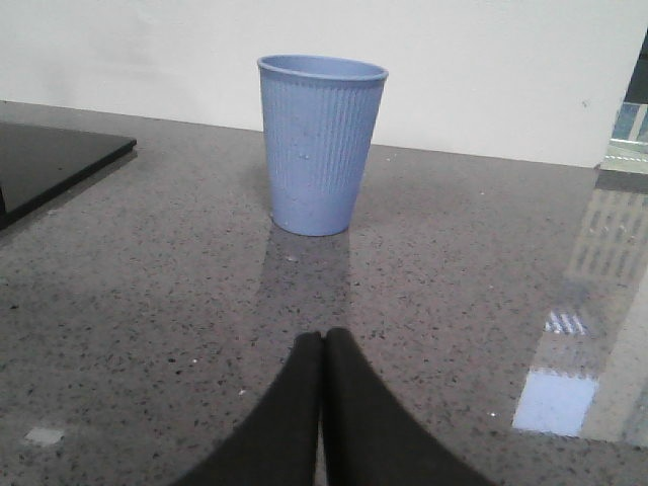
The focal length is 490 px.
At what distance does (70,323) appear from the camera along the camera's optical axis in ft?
0.764

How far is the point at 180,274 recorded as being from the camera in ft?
0.913

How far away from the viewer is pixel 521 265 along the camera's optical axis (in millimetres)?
326

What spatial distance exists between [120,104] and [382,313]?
450 millimetres

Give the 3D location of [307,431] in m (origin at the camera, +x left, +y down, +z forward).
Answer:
(0.003, 0.028, 0.070)

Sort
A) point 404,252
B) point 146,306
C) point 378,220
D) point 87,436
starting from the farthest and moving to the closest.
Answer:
point 378,220, point 404,252, point 146,306, point 87,436

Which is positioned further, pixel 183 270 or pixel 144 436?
pixel 183 270

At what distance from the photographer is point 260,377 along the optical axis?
0.212m

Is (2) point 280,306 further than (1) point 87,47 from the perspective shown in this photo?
No

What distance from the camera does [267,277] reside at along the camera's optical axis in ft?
0.927

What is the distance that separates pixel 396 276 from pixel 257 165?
8.24 inches

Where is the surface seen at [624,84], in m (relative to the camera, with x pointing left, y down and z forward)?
(-0.299, -0.150, 0.506)

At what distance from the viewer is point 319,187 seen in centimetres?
31.2

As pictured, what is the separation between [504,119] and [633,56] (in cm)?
13.1

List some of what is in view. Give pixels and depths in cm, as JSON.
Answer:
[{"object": "desk", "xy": [153, 303], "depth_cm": 25.2}, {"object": "pale blue cup", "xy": [321, 142], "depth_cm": 29.4}]

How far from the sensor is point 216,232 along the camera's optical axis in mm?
329

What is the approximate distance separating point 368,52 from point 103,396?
0.443 metres

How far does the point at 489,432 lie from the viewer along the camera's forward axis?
0.197m
